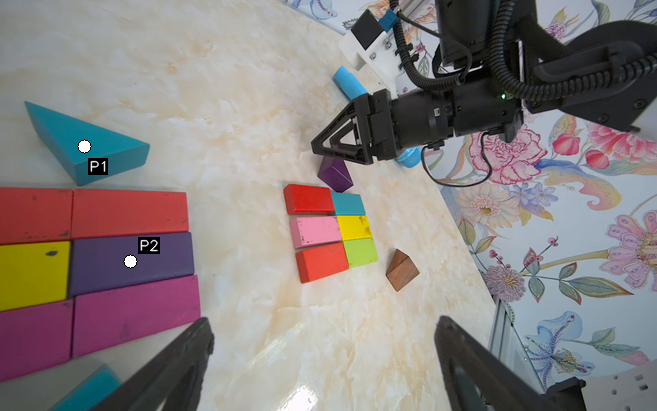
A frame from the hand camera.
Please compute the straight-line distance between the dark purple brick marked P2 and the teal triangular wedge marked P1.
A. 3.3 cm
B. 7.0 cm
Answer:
B
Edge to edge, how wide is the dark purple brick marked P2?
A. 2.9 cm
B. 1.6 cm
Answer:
A
